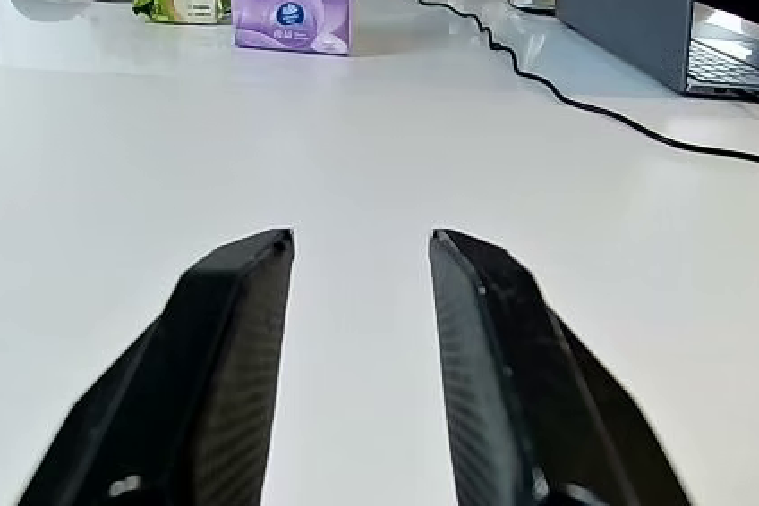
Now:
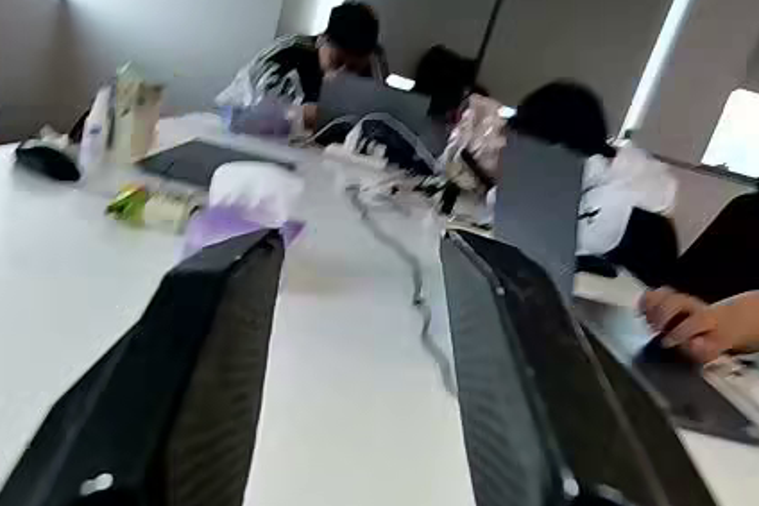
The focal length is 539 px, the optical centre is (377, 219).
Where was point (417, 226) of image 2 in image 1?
out of view
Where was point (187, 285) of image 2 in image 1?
on the gripper
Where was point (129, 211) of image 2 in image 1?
[158, 8]
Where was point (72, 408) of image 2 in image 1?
on the gripper
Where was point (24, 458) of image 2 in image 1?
on the gripper
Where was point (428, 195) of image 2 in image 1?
out of view
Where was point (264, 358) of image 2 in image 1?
on the gripper
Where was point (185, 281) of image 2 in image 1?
on the gripper
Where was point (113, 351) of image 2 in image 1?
on the gripper
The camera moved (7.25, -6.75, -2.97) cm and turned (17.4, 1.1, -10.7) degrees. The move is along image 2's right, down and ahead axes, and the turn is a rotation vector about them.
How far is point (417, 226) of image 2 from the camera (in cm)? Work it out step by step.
In image 1: out of view, so can't triangulate
Depth by eye ≈ 90.7 cm
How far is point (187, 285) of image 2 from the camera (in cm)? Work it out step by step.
In image 1: it moves with the camera, so can't triangulate
Depth by eye ≈ 7.0 cm
